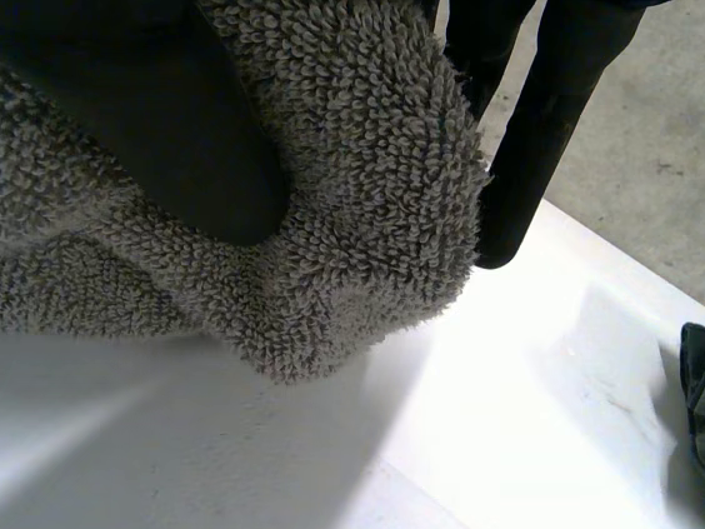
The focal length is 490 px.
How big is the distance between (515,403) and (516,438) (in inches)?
0.94

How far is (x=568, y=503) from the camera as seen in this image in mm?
215

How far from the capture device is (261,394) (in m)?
0.178

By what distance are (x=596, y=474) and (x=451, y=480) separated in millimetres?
92

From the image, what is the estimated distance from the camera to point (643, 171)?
23.41 inches

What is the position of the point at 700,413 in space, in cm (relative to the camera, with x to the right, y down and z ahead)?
(19.7, 8.4, 28.5)

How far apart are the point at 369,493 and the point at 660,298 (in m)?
0.495

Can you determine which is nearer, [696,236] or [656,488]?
[656,488]

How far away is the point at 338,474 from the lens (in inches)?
6.68

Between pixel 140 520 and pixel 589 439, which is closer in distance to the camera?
pixel 140 520

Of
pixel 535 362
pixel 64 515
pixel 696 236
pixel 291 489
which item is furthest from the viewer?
pixel 696 236

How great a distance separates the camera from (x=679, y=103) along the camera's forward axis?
21.91 inches

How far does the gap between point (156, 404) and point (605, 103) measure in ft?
2.000

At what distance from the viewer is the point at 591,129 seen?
60.0 cm

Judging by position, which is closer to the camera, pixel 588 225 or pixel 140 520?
pixel 140 520

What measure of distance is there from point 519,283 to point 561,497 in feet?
0.599

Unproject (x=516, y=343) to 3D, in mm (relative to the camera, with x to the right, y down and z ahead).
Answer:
(98, 47, 298)

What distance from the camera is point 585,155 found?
0.614 metres

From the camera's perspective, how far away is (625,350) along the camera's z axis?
1.199 ft

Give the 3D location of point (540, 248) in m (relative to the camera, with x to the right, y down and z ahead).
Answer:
(0.176, -0.015, 0.467)

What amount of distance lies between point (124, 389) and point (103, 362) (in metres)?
0.012

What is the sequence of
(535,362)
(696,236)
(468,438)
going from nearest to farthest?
1. (468,438)
2. (535,362)
3. (696,236)

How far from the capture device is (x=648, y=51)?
551mm
